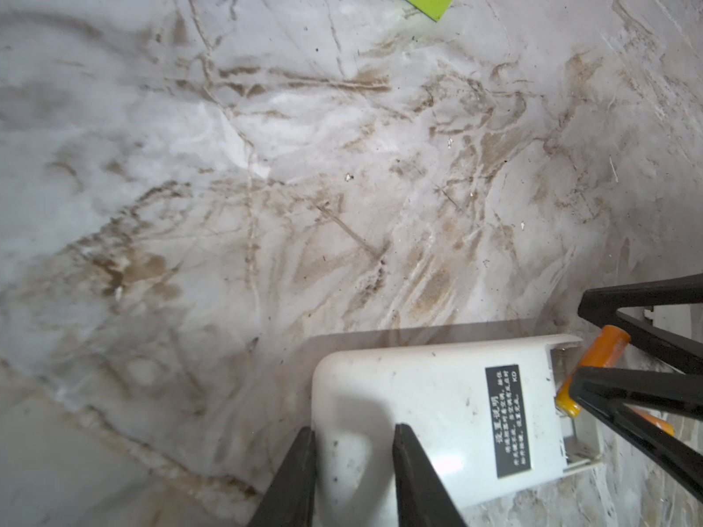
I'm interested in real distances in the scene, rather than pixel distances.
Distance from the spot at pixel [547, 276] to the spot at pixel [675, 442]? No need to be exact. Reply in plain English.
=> The distance from the spot at pixel [675, 442] to the spot at pixel [547, 276] is 8 centimetres.
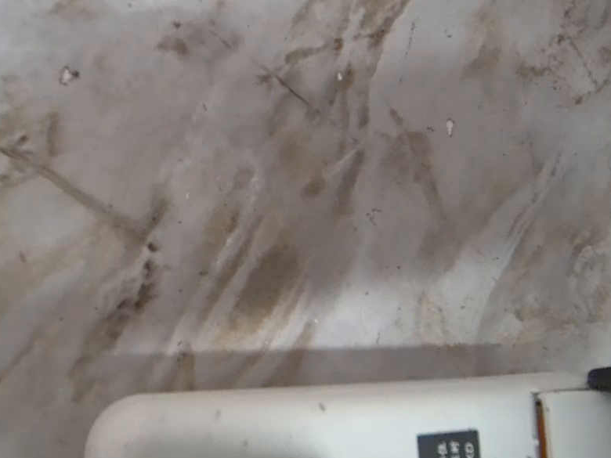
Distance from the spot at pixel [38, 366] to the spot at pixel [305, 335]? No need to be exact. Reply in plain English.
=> The distance from the spot at pixel [305, 335] to the spot at pixel [38, 366] is 6 centimetres.
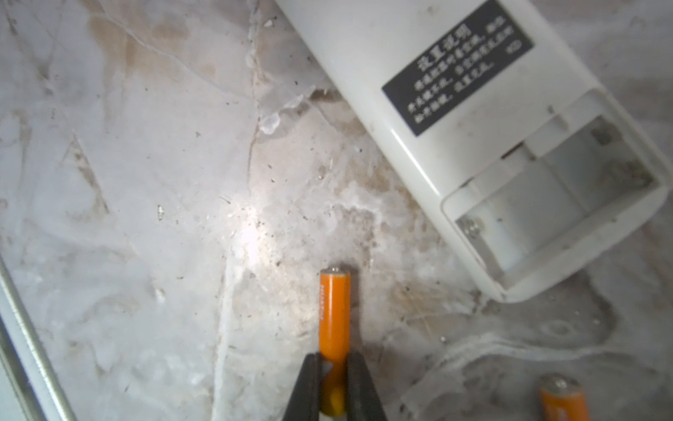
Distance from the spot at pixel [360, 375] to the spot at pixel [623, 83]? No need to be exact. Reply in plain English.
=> The distance from the spot at pixel [623, 83] to the spot at pixel [360, 375] is 11 centimetres.
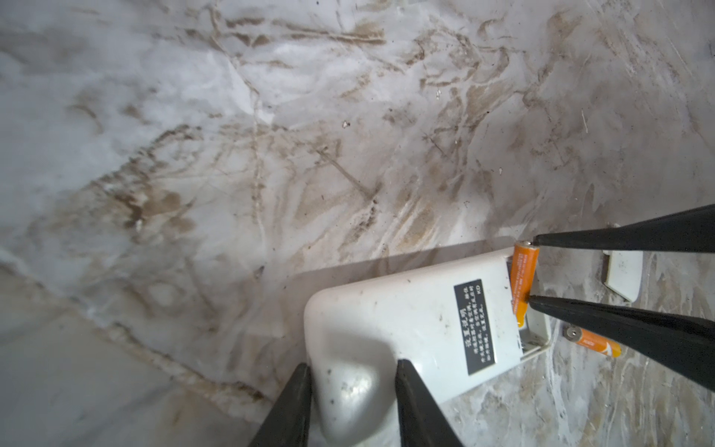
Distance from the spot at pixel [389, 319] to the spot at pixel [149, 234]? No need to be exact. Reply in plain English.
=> The distance from the spot at pixel [149, 234] to the spot at pixel [389, 319] is 9 centimetres.
